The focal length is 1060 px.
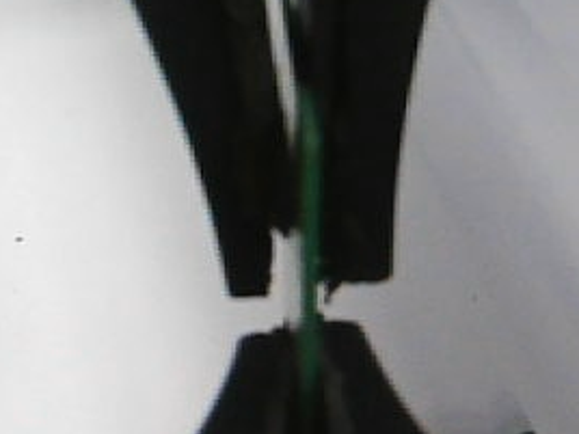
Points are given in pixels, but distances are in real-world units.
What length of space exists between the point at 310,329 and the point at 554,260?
0.274 metres

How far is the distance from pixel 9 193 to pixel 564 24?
9.06 inches

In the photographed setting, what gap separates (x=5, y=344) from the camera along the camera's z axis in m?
0.319

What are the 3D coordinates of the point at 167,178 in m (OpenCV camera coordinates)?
(-0.041, -0.013, 0.358)

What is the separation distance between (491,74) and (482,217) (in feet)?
0.216

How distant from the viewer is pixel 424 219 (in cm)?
36.9

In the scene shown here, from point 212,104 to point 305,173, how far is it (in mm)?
12

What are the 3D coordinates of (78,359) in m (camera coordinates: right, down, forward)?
(-0.062, 0.042, 0.321)

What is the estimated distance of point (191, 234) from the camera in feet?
1.146

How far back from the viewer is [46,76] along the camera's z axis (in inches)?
14.62

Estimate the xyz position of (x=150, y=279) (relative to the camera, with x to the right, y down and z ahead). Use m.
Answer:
(-0.044, 0.020, 0.338)

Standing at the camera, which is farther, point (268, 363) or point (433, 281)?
point (433, 281)

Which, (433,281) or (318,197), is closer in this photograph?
(318,197)

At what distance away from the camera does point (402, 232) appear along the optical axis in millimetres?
364

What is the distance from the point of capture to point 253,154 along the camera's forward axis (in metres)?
0.103

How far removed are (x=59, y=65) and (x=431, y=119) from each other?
0.448ft

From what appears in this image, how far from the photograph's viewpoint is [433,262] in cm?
36.0

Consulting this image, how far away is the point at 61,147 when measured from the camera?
0.358 metres

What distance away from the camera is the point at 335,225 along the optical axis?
0.109m

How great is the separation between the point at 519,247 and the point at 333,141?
0.274 metres
